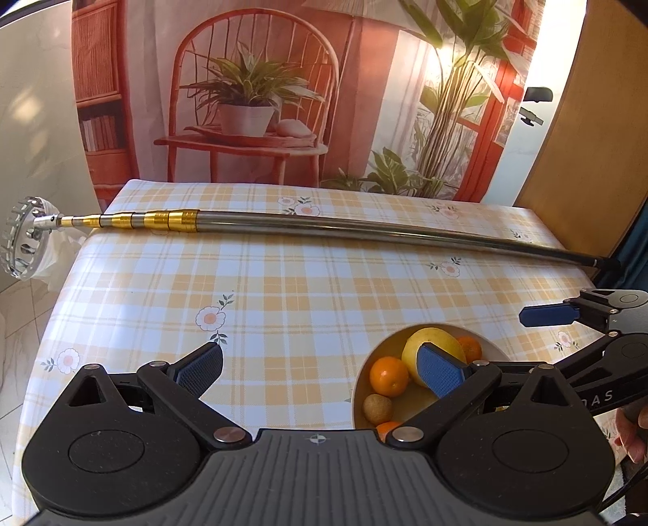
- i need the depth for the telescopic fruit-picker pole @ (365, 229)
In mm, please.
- about 403mm
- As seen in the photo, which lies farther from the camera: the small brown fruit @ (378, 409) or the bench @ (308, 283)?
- the bench
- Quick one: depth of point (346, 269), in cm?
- about 37.7cm
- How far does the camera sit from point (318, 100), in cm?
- about 65.1cm
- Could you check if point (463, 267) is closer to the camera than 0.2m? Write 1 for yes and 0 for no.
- 0
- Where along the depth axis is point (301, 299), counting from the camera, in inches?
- about 13.2in
